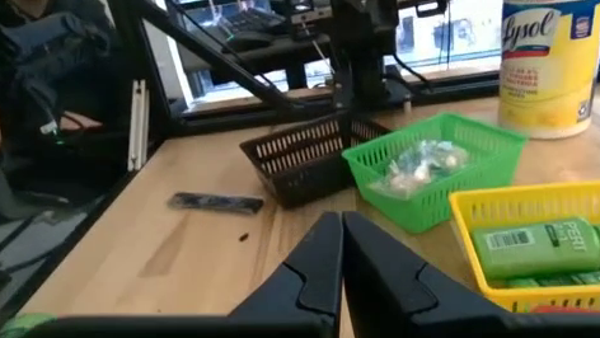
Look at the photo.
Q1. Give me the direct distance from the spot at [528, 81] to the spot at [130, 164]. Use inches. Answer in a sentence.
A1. The segment joining the spot at [528, 81] and the spot at [130, 164] has a length of 21.9 inches.

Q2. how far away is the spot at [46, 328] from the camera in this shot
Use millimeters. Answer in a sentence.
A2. From the lens, the spot at [46, 328] is about 35 millimeters away.

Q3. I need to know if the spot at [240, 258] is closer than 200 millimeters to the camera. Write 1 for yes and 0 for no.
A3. 0

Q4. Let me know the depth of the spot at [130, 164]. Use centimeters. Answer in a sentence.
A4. Seen from the camera, the spot at [130, 164] lies at a depth of 63.1 centimeters.

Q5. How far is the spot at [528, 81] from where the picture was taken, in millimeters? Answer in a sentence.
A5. Along the camera's viewing axis, the spot at [528, 81] is 473 millimeters out.

